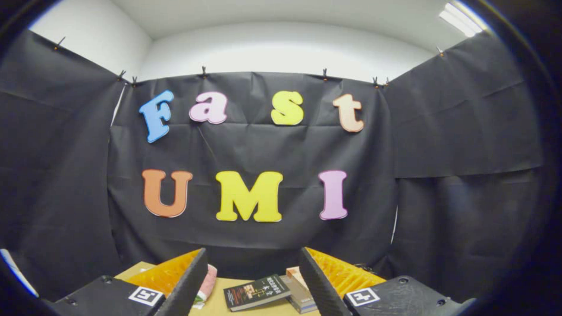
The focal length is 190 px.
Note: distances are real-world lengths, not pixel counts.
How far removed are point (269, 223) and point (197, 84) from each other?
115.0 centimetres

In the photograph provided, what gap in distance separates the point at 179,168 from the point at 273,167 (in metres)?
0.538

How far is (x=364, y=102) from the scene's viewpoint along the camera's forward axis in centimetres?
127.1

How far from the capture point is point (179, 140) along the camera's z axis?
40.59 inches

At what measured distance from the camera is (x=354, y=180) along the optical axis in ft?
3.531

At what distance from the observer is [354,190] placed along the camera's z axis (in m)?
1.065

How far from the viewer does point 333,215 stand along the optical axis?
100.1cm

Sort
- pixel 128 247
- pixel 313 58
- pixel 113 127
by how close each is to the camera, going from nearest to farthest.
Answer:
pixel 128 247 → pixel 113 127 → pixel 313 58

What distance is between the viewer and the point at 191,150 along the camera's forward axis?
1.026 meters

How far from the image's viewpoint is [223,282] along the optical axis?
2.367ft

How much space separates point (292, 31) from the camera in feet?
5.246

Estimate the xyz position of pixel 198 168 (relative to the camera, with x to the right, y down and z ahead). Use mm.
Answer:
(-462, 67, 1006)

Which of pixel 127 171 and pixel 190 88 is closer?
pixel 127 171

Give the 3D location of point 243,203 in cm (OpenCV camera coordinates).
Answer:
(-19.6, 27.9, 97.9)

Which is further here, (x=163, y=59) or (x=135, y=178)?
(x=163, y=59)

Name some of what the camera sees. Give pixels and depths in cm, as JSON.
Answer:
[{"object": "dark-covered book", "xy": [256, 293], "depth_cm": 56.7}]

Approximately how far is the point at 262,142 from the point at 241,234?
59.8 centimetres

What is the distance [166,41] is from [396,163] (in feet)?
9.055
